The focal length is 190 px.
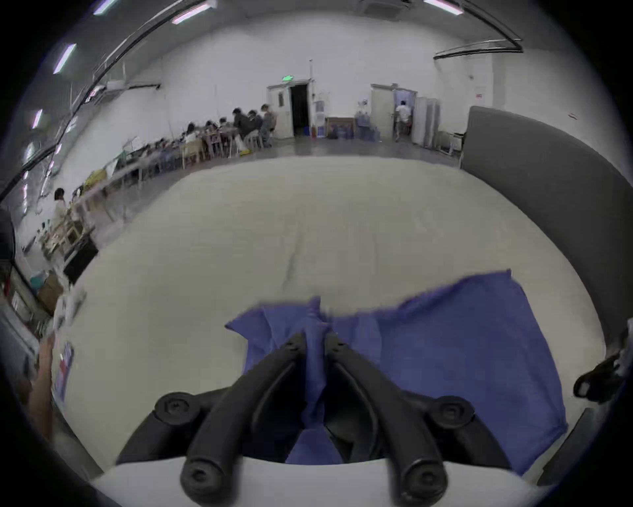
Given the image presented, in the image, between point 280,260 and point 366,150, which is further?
point 366,150

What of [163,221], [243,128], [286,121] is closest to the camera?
[163,221]

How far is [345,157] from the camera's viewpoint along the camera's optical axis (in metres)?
1.002

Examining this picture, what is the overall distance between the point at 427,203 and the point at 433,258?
282mm

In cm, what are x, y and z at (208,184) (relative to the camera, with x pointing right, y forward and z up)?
(-51.9, 76.8, 33.6)

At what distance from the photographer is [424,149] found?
4.886m

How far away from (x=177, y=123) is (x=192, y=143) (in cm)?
375.9

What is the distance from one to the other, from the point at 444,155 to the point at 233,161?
5994 millimetres

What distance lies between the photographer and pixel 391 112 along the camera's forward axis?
5164mm

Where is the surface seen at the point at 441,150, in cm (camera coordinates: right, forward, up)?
(445.7, 504.9, 373.3)

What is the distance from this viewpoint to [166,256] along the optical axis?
37.1 centimetres

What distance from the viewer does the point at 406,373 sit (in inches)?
6.08

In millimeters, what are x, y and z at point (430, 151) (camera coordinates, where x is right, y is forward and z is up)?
(3626, 4656, 3265)

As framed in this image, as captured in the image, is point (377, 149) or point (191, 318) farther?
point (377, 149)

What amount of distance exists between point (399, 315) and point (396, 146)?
20.418 feet

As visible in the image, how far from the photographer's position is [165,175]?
3.921 m

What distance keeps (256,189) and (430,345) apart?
2.233 feet

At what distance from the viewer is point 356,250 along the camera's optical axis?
1.181 feet

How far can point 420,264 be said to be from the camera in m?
0.325

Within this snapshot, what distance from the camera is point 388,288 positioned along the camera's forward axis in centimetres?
28.8

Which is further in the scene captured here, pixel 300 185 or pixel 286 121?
pixel 286 121

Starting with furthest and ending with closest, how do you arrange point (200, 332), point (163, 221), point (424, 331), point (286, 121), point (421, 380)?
point (286, 121) > point (163, 221) > point (200, 332) > point (424, 331) > point (421, 380)

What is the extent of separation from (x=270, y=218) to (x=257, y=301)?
259mm
